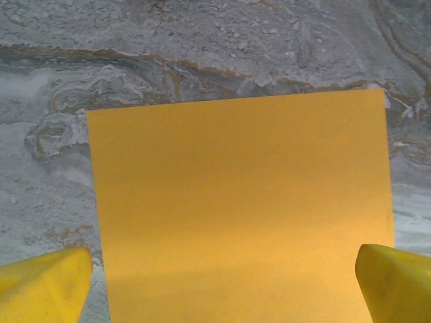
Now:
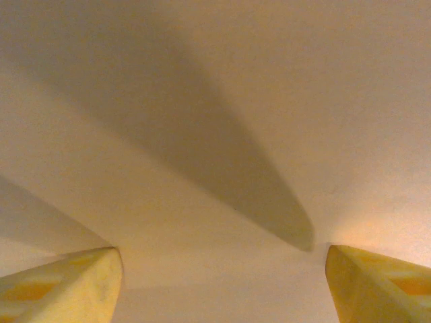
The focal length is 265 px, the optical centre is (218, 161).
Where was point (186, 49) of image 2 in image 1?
[247, 148]
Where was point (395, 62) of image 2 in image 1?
[327, 153]
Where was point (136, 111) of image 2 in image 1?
[225, 172]
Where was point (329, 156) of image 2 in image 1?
[308, 193]
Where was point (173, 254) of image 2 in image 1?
[234, 249]
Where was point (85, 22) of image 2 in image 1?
[210, 138]
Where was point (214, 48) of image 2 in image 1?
[258, 147]
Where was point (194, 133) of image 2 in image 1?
[249, 182]
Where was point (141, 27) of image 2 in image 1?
[231, 140]
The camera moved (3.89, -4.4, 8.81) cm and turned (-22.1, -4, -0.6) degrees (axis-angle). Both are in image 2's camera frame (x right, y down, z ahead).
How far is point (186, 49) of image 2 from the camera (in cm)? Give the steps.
Match in image 1: (247, 148)
Lens distortion: small
Without the rotation = (247, 148) rotated by (22.1, 4, 0.6) degrees = (271, 38)
Disparity in x = 271 - 186 = 85 px
Pixels from centre = 271 - 218 = 53 px
Depth = (focal length * move right - pixels from centre * move ahead) / disparity = (265 * 3.89 - 53 * 8.81) / 85 = (1030.85 - 466.93) / 85 = 563.92 / 85 = 6.6 cm
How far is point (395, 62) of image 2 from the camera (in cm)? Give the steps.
Match in image 1: (327, 153)
Lens distortion: small
Without the rotation = (327, 153) rotated by (22.1, 4, 0.6) degrees = (362, 43)
Disparity in x = 362 - 395 = -33 px
Pixels from centre = 362 - 218 = 144 px
Depth = (focal length * move right - pixels from centre * move ahead) / disparity = (265 * 3.89 - 144 * 8.81) / (-33) = (1030.85 - 1268.64) / (-33) = -237.79 / (-33) = 7.2 cm
